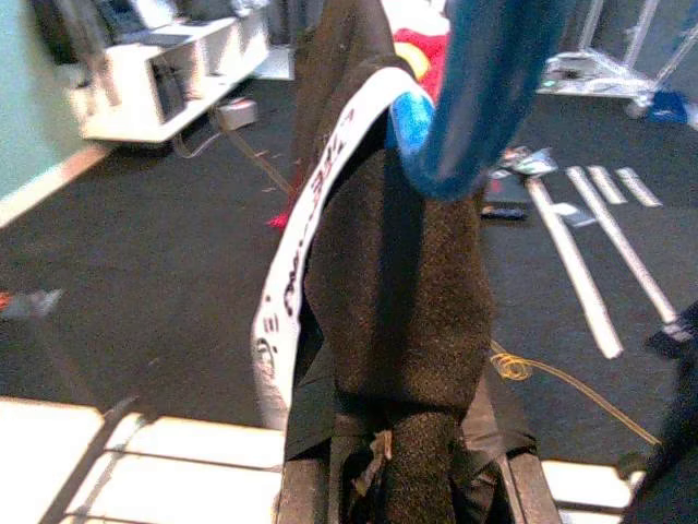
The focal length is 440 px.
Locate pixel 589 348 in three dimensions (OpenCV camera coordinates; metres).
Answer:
(0.556, 0.214, 1.018)

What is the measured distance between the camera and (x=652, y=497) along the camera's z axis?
486 millimetres

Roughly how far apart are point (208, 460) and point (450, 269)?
3.065 ft

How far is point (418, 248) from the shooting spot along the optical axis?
68mm

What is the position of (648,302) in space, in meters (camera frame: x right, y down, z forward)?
(0.770, 0.120, 1.131)

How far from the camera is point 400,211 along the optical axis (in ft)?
0.22

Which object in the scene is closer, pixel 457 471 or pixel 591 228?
pixel 457 471

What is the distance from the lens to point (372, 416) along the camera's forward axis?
72 millimetres

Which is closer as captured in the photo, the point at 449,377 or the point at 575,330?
the point at 449,377

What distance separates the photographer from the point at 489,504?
0.201ft

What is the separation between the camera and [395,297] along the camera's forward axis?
69mm

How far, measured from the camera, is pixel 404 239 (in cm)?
6.8

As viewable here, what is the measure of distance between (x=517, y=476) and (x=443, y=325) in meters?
0.02

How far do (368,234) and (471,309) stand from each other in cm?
2.0

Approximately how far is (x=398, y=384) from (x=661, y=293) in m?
1.37

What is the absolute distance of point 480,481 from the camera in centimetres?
6.2

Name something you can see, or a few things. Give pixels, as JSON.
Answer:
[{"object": "blue hanger", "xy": [481, 97]}]
